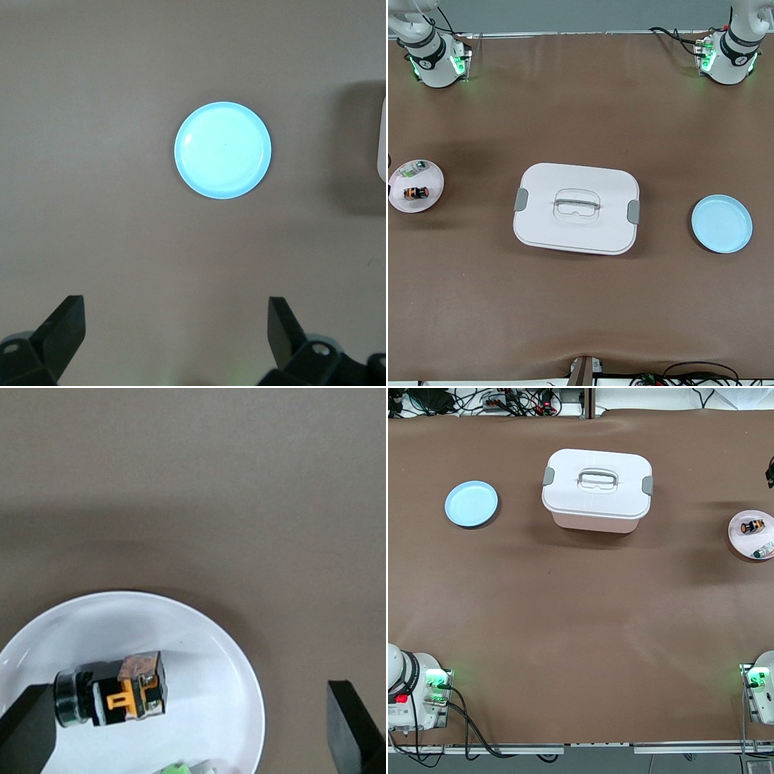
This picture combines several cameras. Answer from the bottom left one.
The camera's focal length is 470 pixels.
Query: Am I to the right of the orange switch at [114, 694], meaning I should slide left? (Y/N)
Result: Y.
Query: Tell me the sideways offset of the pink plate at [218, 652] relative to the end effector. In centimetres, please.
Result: 1.1 cm right.
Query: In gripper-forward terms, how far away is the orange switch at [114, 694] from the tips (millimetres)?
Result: ~109 mm.
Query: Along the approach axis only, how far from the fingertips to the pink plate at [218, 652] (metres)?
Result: ~0.142 m.
